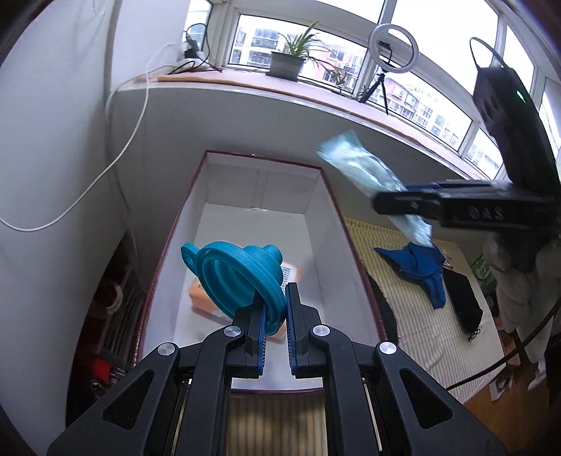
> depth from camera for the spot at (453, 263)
Close to 412 mm.
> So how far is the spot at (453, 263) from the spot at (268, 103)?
Best guess: 553 mm.
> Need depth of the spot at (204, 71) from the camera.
It's roughly 432 mm from the lens.
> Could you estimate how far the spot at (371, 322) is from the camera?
162 mm or so.
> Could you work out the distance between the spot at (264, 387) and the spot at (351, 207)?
Straight line: 338 mm.
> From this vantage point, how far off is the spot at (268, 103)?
Approximately 266 mm.
